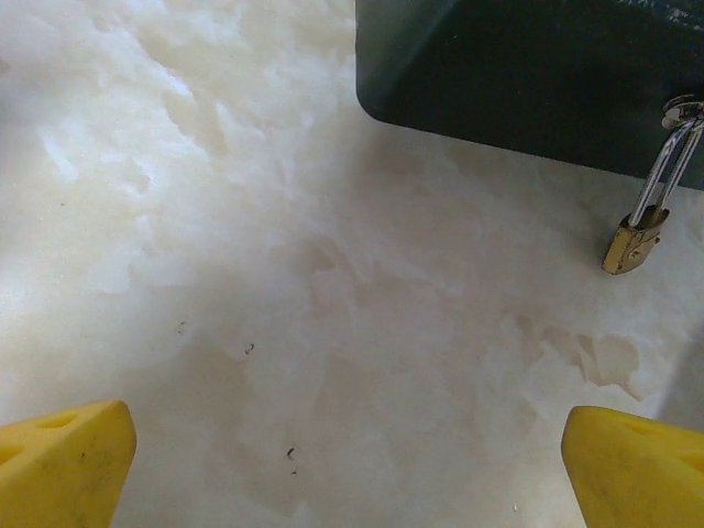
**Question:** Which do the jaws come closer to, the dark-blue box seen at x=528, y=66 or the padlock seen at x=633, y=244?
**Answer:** The dark-blue box.

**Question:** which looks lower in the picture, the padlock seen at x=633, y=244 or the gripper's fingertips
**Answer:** The gripper's fingertips.

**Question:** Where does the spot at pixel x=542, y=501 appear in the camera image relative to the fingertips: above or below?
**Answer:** Below.

